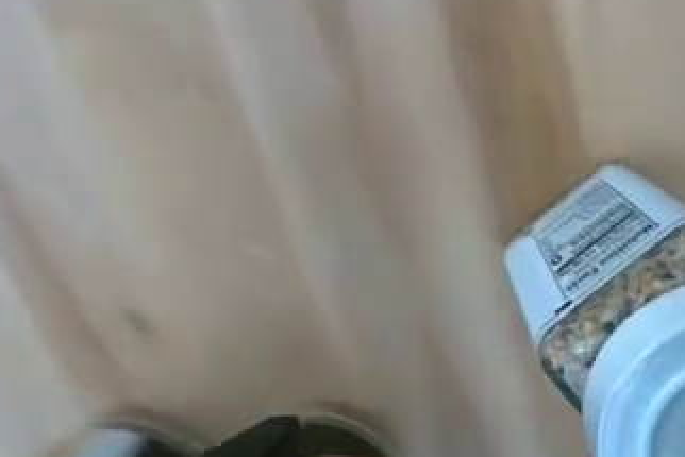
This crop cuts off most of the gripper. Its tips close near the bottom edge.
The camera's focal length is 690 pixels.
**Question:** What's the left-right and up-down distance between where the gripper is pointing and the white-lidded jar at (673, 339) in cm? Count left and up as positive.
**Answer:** (-2.7, 1.7)

